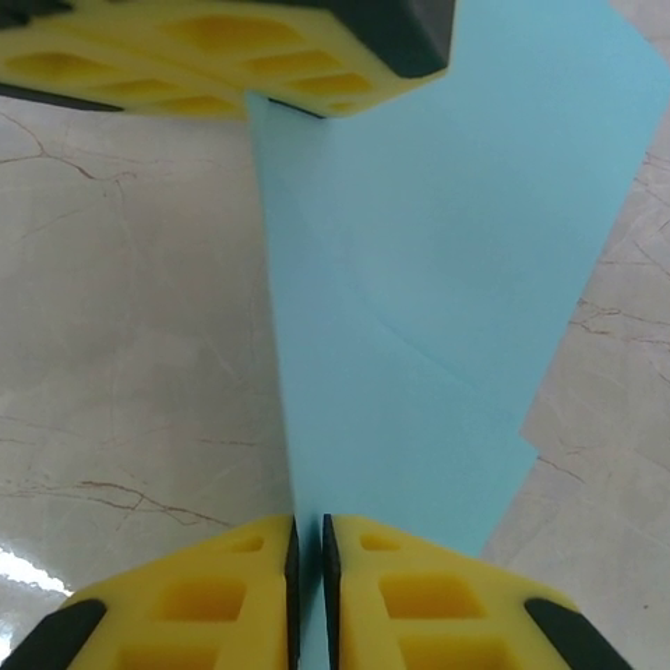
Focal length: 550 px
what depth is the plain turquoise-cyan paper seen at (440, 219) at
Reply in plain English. I'd estimate 130 millimetres.
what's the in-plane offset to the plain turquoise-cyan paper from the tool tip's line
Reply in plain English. Move the gripper 30 millimetres right and 40 millimetres up.
